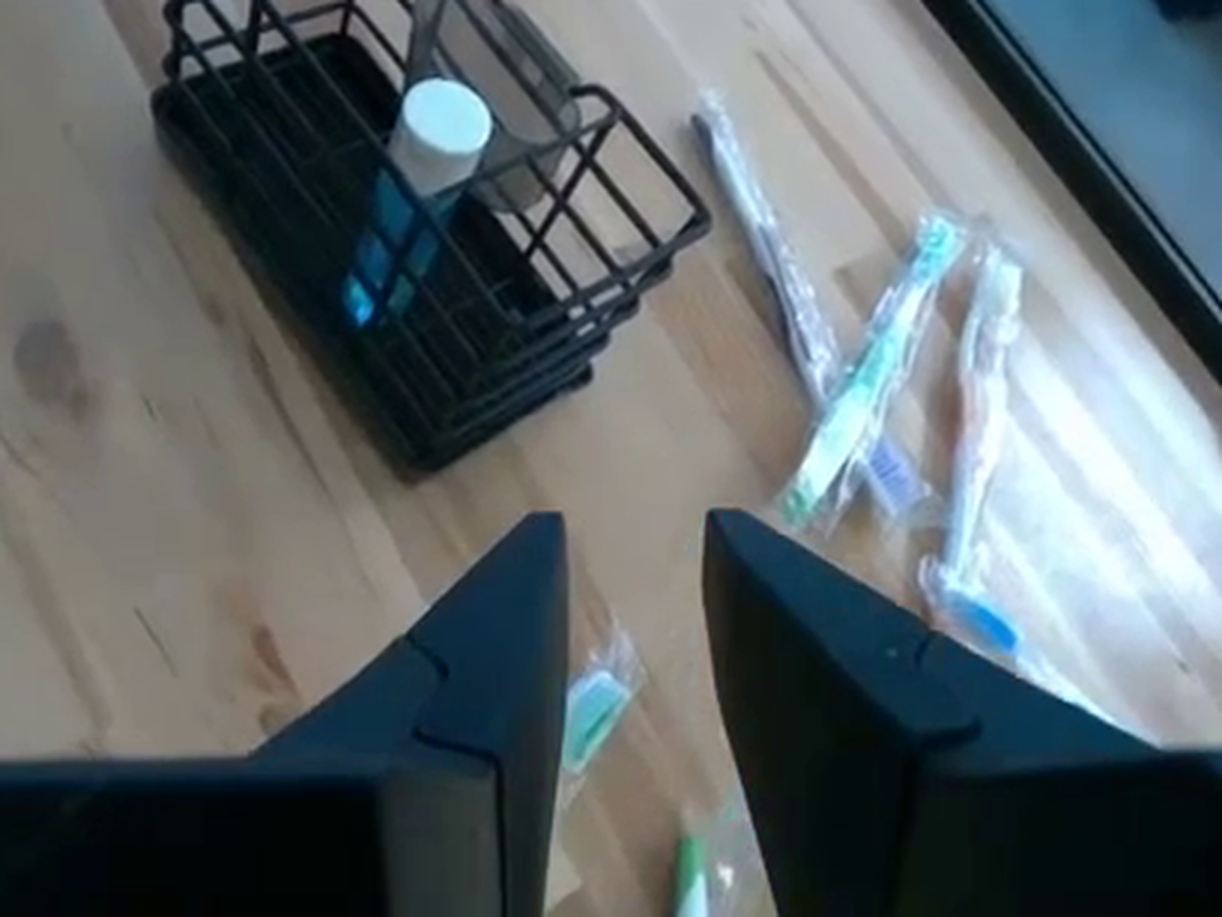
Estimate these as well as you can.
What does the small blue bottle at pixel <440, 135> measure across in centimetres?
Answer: approx. 2.1 cm
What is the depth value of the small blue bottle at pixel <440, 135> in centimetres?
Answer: approx. 23.7 cm
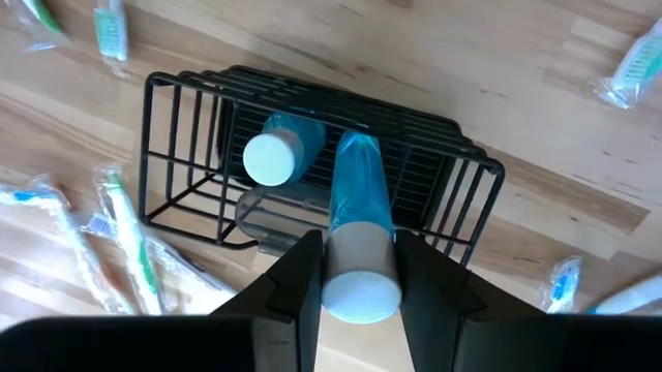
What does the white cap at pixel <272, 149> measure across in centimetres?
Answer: approx. 2.2 cm
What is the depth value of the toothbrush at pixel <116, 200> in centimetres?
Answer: approx. 26.0 cm
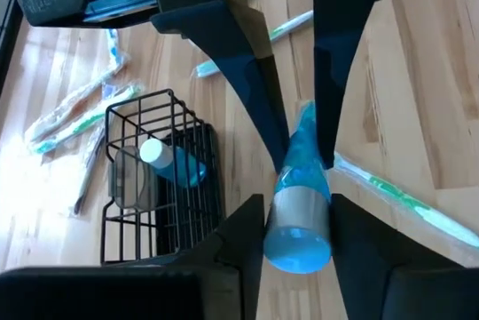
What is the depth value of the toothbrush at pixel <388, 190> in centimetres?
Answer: approx. 28.9 cm
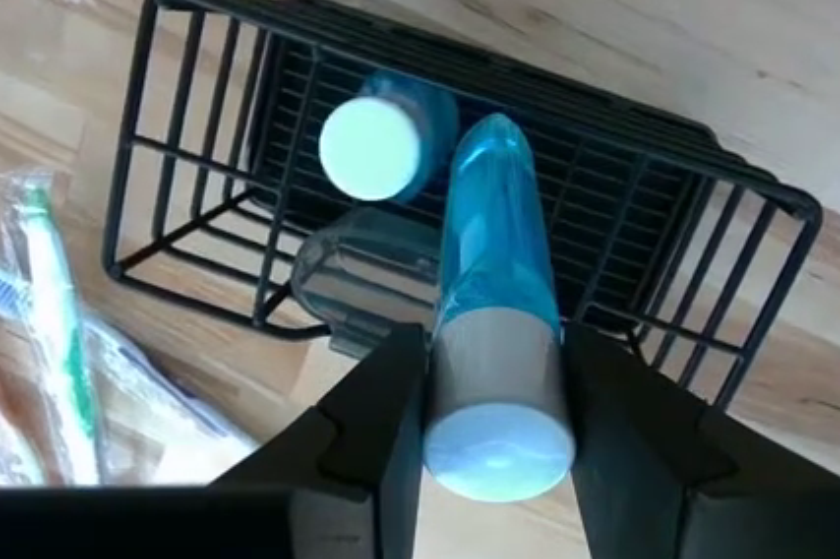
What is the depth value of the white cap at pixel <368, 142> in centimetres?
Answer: approx. 13.3 cm
